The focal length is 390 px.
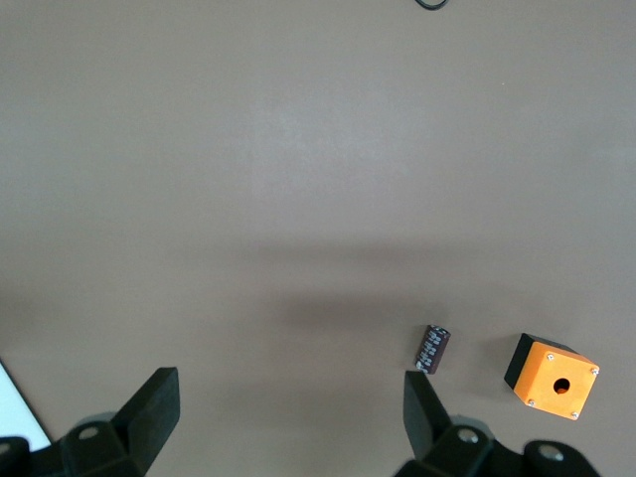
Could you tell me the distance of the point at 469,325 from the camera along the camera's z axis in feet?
1.775

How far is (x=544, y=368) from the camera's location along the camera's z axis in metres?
0.481

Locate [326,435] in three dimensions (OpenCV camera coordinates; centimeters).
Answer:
(0.9, 29.3, 57.2)

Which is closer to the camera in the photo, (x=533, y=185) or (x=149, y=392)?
(x=149, y=392)

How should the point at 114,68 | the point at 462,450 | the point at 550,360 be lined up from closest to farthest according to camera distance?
the point at 462,450, the point at 550,360, the point at 114,68

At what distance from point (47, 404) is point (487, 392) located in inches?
26.03

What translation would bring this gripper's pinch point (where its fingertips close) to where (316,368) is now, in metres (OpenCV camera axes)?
(0.005, 0.126, 0.394)

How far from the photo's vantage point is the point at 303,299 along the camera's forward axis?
1.785ft

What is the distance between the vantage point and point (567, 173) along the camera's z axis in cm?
50.8

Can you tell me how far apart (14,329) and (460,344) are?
0.656 meters

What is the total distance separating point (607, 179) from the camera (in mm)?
507

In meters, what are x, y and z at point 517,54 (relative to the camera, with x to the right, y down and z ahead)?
(0.253, -0.239, 0.490)

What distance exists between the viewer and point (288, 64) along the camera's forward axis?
0.502 m

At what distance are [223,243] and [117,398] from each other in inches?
11.53

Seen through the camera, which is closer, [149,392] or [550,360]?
[149,392]

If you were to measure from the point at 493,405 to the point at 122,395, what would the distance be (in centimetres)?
55.1

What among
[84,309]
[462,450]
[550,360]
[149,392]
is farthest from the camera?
[84,309]

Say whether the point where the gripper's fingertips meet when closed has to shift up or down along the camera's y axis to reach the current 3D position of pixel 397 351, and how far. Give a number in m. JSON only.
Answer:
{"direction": "down", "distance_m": 0.100}

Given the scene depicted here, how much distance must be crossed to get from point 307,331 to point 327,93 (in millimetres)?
328

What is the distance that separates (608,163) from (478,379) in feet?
1.124

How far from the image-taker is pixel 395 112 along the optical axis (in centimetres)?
50.6

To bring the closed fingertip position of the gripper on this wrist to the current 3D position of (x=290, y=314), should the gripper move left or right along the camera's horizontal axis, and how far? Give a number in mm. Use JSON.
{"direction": "left", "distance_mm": 32}

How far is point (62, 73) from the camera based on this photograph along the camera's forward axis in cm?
51.4

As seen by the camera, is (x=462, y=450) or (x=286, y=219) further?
(x=286, y=219)

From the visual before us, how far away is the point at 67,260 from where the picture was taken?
55.0cm

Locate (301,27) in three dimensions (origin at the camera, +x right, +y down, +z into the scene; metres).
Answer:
(-0.024, -0.276, 0.495)

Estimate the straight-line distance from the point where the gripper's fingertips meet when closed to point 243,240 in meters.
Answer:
0.389
